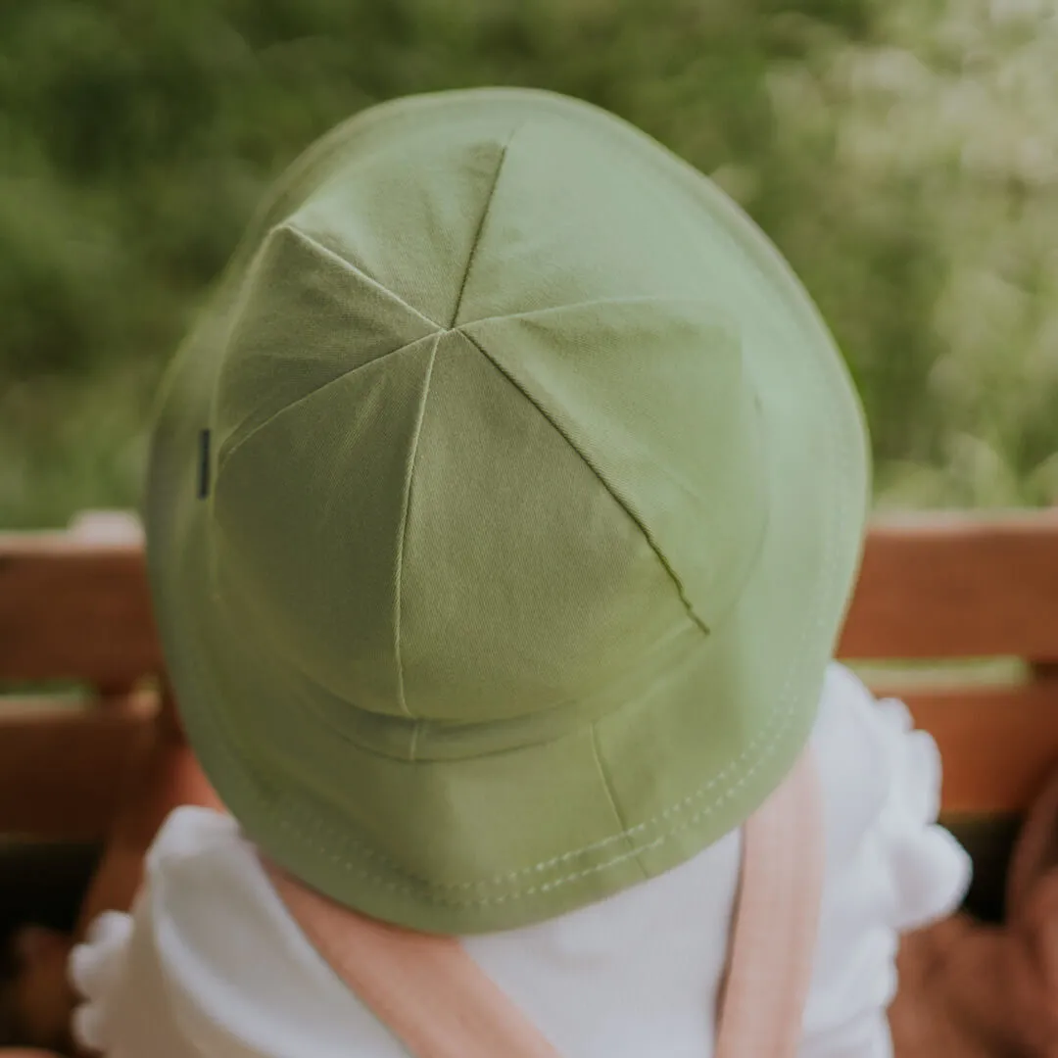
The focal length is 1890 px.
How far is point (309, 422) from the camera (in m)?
0.534
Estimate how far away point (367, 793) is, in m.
0.578
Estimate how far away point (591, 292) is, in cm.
53.6
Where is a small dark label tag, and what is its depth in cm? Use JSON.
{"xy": [203, 464], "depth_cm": 63.3}
